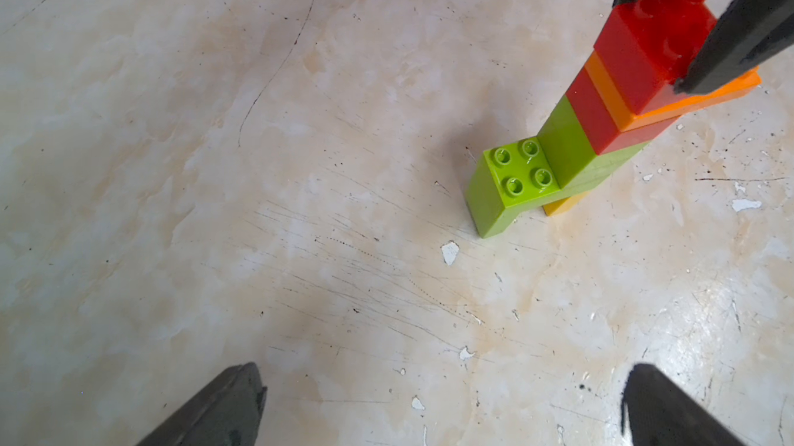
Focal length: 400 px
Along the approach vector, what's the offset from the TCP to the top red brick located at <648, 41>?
7.3cm.
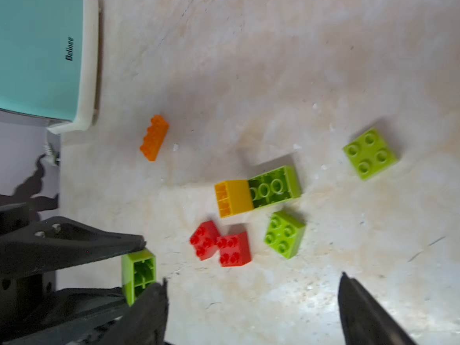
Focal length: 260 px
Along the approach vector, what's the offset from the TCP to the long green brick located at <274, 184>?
16.4cm.
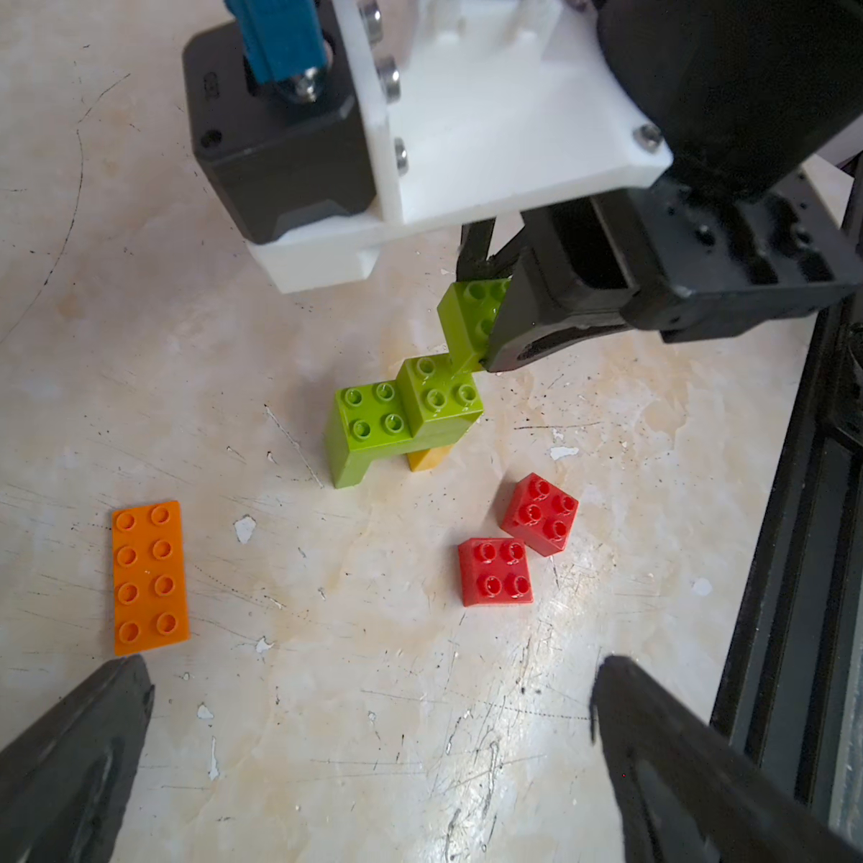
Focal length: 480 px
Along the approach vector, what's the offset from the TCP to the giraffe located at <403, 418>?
14.7cm.
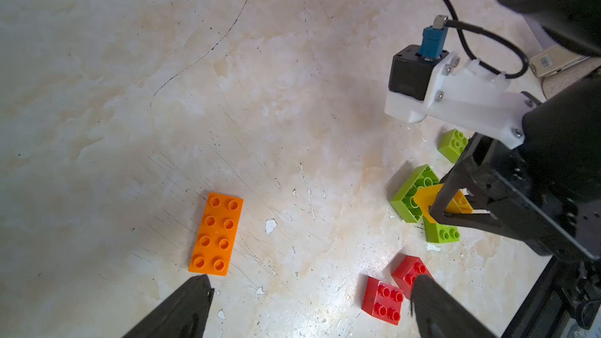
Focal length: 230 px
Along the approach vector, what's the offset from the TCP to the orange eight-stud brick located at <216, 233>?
9.0cm.
